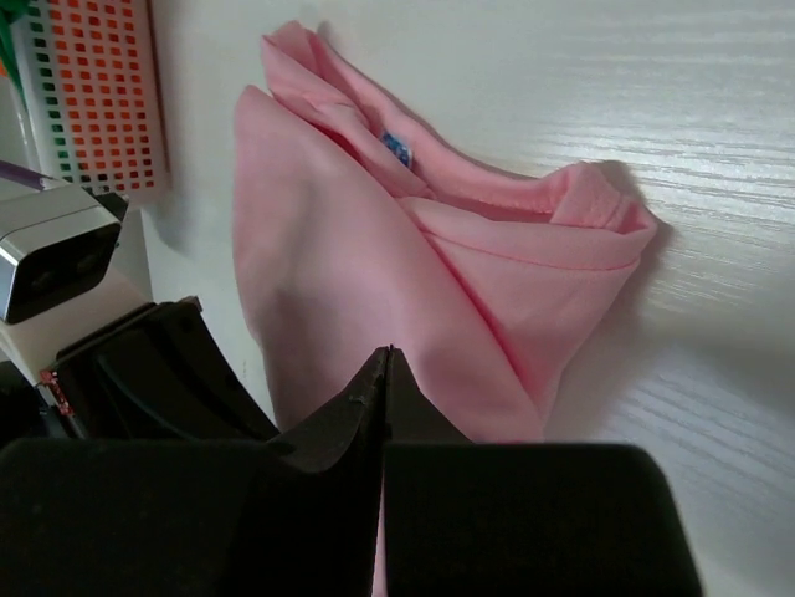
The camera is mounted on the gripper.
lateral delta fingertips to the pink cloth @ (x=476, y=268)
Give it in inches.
It comes to 1.1 inches right.
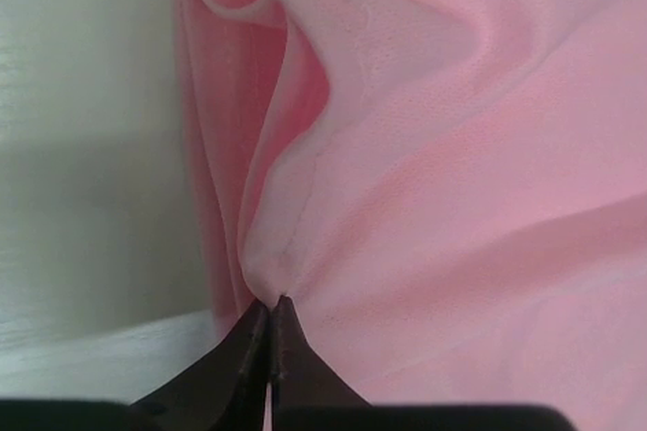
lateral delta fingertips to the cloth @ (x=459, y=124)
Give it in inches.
It comes to 2.2 inches right.
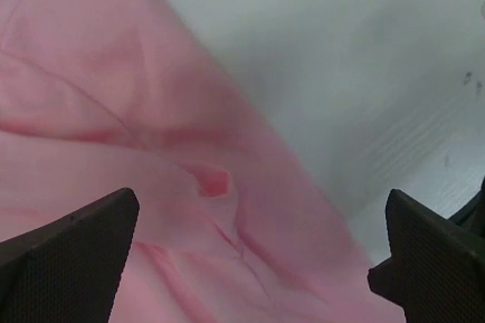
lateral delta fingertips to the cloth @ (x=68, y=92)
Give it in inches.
It comes to 4.3 inches left.
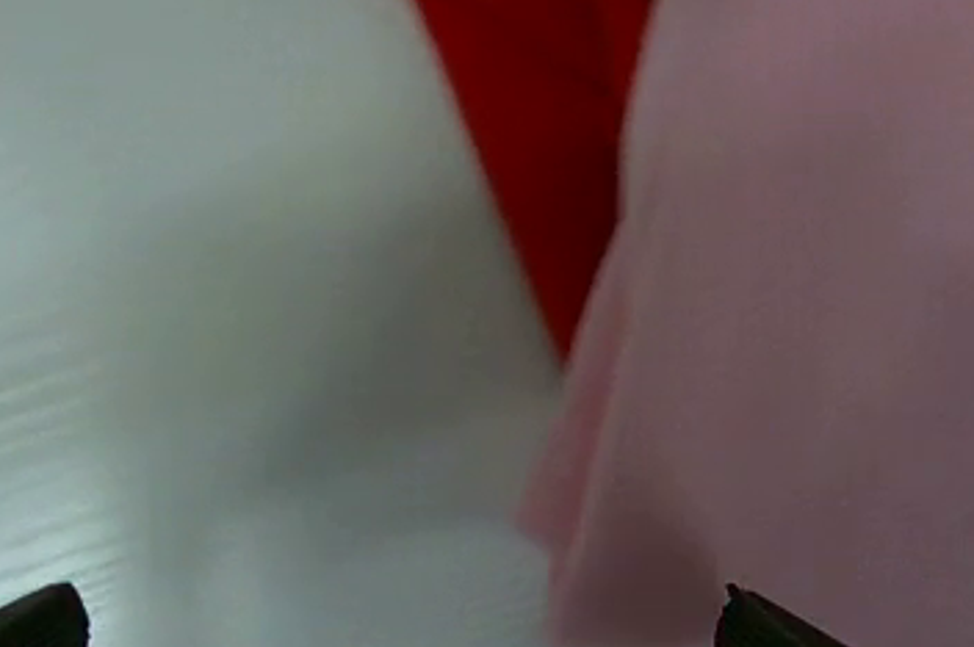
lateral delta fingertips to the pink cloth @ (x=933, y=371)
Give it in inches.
It comes to 3.7 inches right.
